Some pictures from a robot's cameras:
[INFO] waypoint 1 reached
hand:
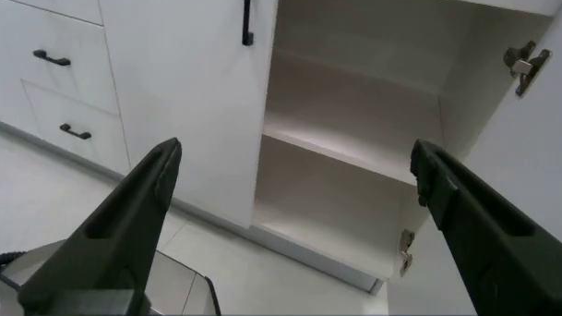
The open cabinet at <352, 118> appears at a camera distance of 27.7 inches.
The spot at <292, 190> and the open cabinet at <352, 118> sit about 10.9 inches from each other.
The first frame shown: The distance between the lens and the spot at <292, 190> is 33.8 inches.
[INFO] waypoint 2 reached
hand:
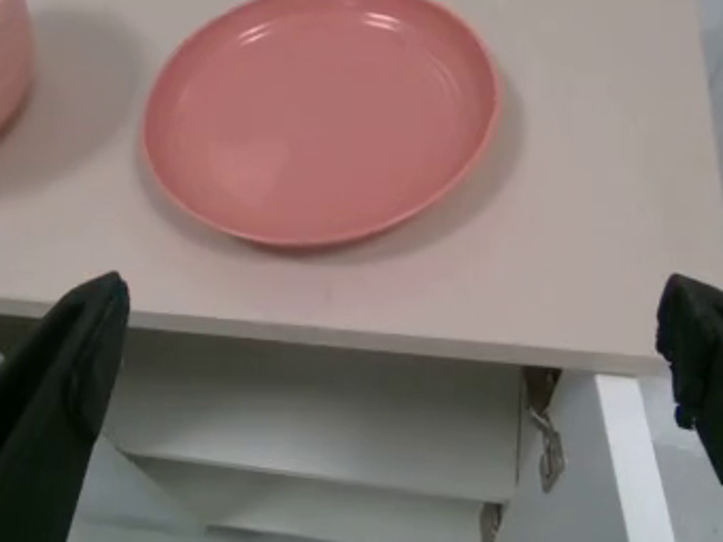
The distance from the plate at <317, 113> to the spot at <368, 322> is 5.0 inches.
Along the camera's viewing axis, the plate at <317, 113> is 14.3 inches out.
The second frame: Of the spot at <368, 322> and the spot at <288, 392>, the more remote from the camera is the spot at <288, 392>.
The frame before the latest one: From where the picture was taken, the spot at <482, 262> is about 3.2 inches away.
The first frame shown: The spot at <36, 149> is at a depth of 42.4 inches.
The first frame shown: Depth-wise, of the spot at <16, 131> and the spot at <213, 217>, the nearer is the spot at <213, 217>.
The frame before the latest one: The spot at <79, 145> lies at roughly 35.7 inches from the camera.
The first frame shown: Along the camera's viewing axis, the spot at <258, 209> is 31.7 inches out.
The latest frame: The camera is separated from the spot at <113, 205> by 13.5 inches.
